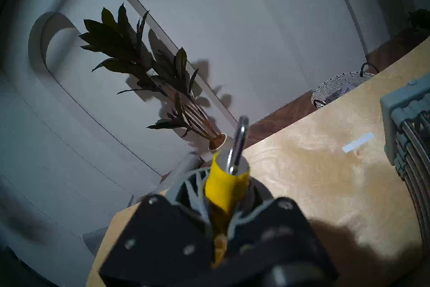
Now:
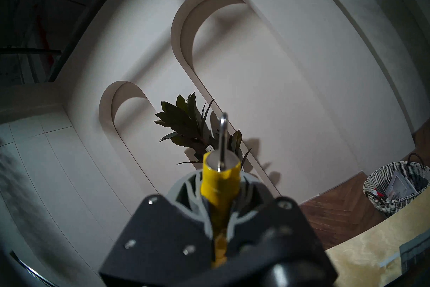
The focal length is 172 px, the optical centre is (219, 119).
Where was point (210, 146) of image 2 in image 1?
[152, 69]
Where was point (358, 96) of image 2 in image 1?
[310, 9]
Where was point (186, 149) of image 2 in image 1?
[127, 78]
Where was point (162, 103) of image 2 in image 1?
[86, 21]
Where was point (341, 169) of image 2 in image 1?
[290, 88]
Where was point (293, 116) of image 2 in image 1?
[242, 33]
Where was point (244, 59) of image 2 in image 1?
out of view
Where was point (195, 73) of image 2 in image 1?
out of view
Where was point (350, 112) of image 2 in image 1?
[301, 26]
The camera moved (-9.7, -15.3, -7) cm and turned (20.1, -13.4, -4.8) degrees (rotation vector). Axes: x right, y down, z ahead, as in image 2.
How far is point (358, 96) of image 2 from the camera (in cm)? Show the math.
In image 1: (310, 9)
Lens distortion: too large to triangulate
Estimated depth ≈ 116.7 cm
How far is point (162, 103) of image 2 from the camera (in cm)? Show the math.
In image 1: (86, 21)
Lens distortion: too large to triangulate
Estimated depth ≈ 122.8 cm
